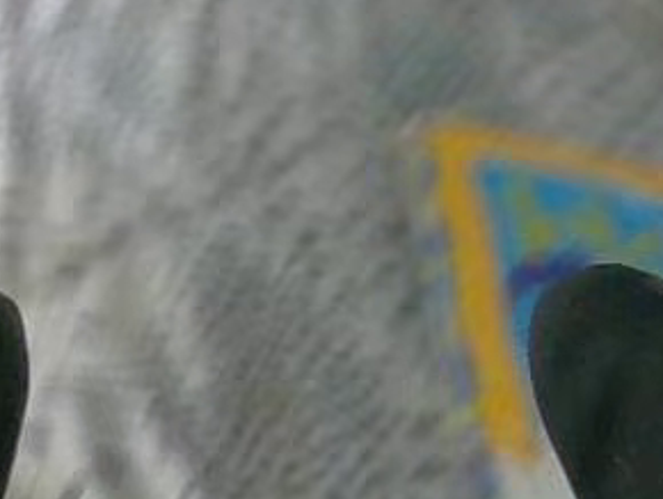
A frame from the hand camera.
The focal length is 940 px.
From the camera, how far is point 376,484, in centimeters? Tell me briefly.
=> 22.3 centimeters or so.
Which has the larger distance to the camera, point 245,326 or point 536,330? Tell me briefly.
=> It's point 245,326.
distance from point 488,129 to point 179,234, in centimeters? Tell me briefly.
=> Close to 13.9 centimeters.
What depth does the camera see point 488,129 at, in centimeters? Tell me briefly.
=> 35.2 centimeters from the camera.
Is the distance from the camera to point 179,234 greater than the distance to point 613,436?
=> Yes
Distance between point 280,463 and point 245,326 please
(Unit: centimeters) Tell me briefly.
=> About 4.2 centimeters apart.
